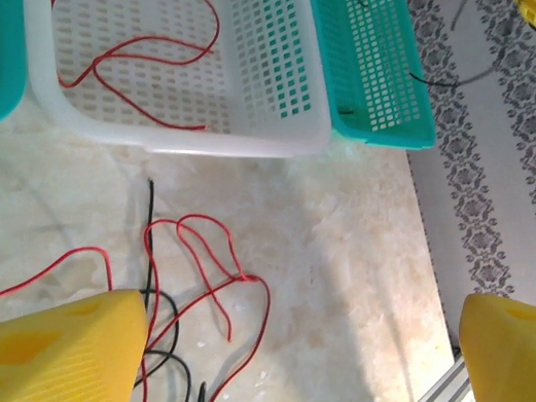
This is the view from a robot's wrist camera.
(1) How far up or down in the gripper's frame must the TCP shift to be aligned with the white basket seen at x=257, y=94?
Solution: 5.4cm down.
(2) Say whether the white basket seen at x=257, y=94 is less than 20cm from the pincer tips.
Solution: No.
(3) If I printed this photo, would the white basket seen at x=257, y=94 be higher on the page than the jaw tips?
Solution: Yes.
